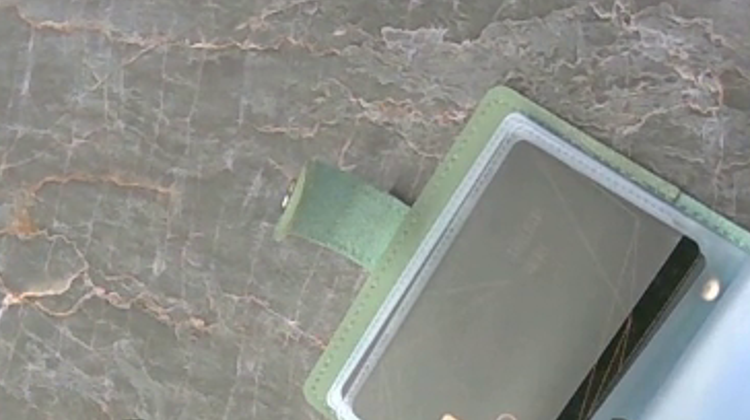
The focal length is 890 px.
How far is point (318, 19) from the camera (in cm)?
26.6
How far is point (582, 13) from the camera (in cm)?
23.2
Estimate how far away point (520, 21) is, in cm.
23.9
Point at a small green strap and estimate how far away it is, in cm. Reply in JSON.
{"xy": [345, 215], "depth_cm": 24.5}
